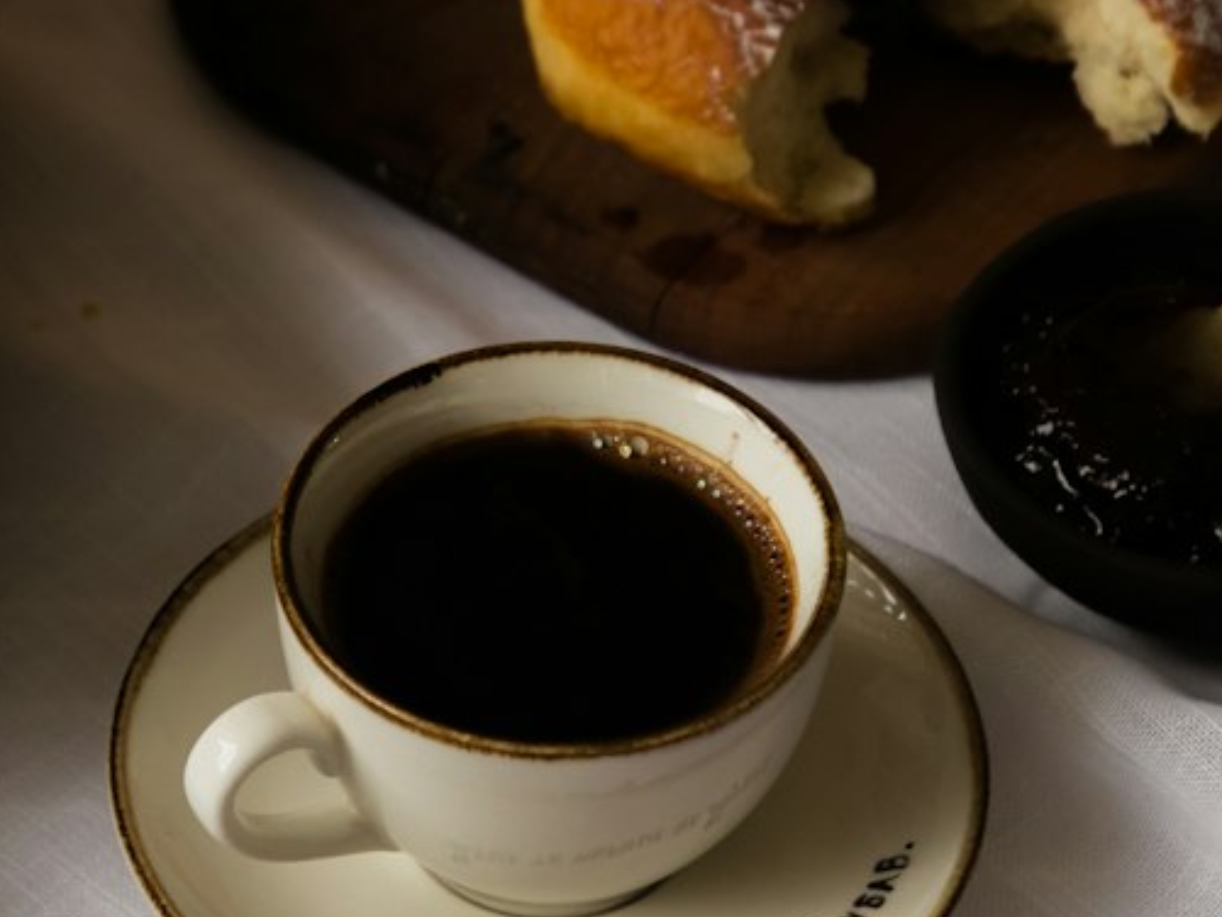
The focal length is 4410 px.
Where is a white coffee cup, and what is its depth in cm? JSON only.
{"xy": [486, 776], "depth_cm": 63.9}
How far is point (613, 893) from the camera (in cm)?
67.0
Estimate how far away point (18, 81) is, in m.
0.84
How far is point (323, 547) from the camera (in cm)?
67.3
